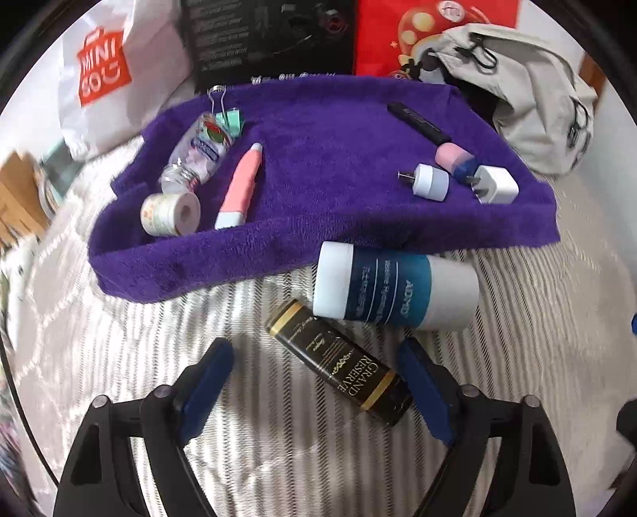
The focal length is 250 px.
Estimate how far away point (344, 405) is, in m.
0.10
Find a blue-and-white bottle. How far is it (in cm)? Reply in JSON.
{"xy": [398, 290], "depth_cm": 9.5}
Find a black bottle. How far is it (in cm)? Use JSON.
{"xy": [342, 361], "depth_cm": 10.4}
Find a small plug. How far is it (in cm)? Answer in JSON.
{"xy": [430, 182], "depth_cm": 13.8}
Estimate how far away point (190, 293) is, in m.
0.13
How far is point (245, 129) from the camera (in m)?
0.20
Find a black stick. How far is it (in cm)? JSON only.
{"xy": [417, 123], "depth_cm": 19.0}
